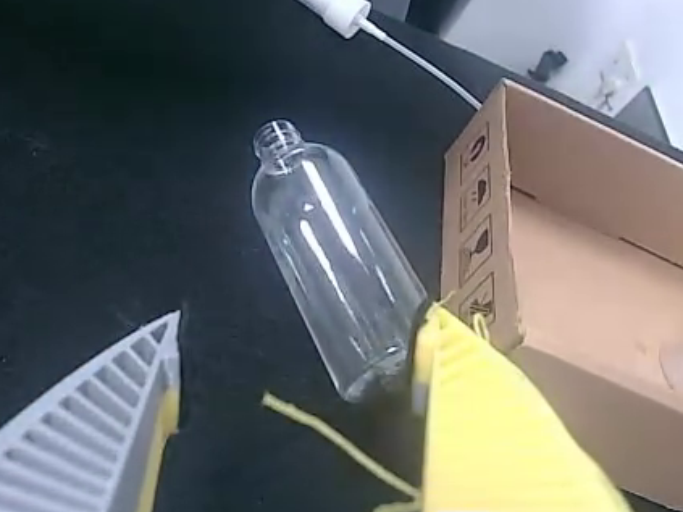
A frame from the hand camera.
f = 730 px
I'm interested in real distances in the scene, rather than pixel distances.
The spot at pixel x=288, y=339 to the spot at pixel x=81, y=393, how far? 16.2 cm.
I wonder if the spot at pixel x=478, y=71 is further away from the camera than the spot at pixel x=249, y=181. Yes.
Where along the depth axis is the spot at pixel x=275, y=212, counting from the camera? 26.4 cm.
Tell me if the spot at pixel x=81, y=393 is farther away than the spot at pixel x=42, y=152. No.
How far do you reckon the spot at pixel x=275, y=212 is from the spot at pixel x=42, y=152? 9.1 cm.
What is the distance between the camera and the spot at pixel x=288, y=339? 26.5 cm.
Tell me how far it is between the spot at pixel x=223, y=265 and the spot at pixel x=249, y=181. 4.7 cm.
